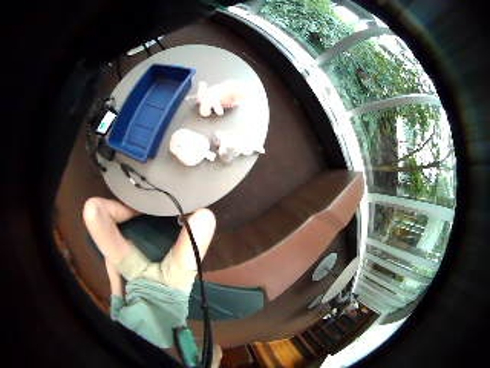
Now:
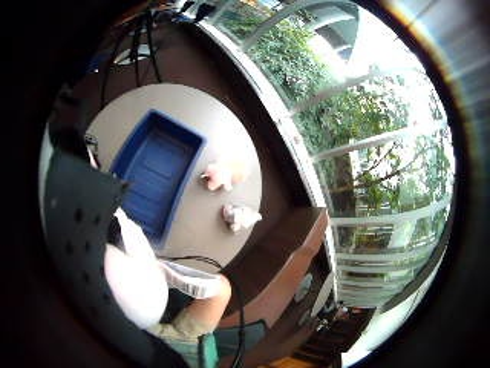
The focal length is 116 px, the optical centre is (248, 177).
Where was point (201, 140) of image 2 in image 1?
[189, 71]
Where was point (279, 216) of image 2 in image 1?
[307, 177]
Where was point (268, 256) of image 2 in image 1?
[284, 216]
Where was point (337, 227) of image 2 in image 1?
[374, 206]
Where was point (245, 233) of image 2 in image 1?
[242, 168]
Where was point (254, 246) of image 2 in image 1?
[274, 204]
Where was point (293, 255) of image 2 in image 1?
[312, 217]
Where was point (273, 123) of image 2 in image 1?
[298, 73]
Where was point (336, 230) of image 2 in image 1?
[372, 209]
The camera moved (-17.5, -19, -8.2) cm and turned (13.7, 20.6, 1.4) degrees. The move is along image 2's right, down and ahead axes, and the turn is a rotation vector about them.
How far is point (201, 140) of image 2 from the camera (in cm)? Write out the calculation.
In image 1: (189, 71)
Lens distortion: too large to triangulate
Depth by eye ≈ 38.2 cm
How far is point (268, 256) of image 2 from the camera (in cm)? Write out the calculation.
In image 1: (284, 216)
Lens distortion: too large to triangulate
Depth by eye ≈ 82.1 cm
